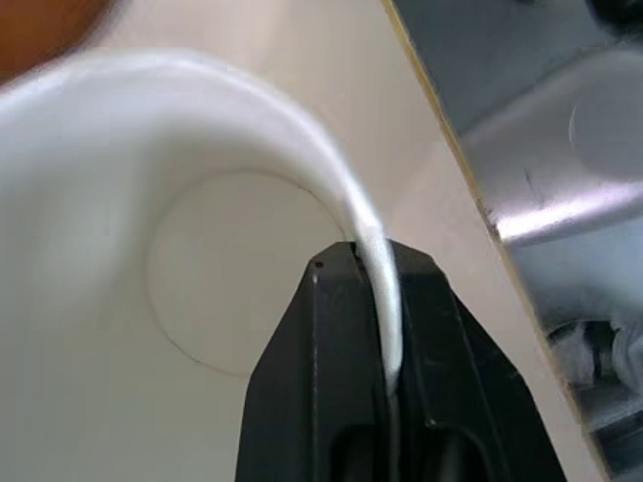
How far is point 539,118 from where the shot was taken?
1.076 ft

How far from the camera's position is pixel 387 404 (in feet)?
0.22

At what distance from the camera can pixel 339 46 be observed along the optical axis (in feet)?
0.58

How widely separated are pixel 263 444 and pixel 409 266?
0.03 m

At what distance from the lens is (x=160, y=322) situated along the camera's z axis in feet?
0.46

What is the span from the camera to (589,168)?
31.4 centimetres

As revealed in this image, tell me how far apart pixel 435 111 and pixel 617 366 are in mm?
780

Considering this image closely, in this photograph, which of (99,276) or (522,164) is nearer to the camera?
(99,276)

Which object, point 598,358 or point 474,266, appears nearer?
point 474,266

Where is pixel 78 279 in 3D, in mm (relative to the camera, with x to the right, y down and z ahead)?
(-52, 8, 123)

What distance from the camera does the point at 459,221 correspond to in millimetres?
178

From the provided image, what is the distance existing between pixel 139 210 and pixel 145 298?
0.073 ft

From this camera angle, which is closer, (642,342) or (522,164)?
(522,164)

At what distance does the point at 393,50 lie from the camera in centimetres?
17.9

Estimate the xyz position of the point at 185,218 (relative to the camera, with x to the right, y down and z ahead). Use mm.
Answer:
(-33, -5, 142)

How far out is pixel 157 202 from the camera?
0.442 feet

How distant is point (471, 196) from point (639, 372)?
0.74 metres
